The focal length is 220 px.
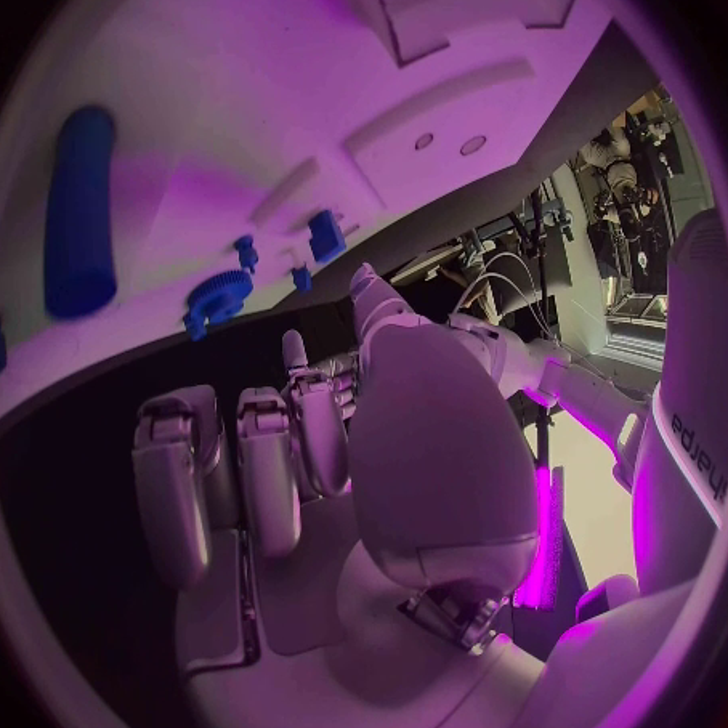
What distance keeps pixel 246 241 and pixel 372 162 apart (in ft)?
0.307

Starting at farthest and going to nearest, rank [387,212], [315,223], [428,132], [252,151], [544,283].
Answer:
1. [544,283]
2. [387,212]
3. [315,223]
4. [428,132]
5. [252,151]

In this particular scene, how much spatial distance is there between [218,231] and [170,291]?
0.060m

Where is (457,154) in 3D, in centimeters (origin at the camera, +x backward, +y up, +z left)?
(-12.5, 12.6, -7.1)

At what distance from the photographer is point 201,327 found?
0.582 ft

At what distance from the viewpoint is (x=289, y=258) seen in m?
0.203

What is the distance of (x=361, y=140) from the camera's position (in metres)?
0.091

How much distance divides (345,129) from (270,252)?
113 millimetres

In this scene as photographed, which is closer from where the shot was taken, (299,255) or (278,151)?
(278,151)

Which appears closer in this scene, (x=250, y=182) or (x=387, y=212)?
(x=250, y=182)

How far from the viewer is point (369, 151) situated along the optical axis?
0.096 m

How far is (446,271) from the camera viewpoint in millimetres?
1787

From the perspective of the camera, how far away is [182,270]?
10.8 centimetres

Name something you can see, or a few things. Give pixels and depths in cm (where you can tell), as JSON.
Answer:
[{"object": "blue cylinder", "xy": [80, 207]}, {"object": "blue gear", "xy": [217, 300], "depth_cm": 15.8}]

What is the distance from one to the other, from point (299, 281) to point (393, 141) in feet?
0.553

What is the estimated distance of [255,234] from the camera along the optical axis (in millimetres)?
131

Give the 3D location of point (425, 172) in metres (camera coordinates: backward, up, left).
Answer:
(-0.140, 0.120, -0.049)

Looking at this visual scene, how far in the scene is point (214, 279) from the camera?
0.471 feet
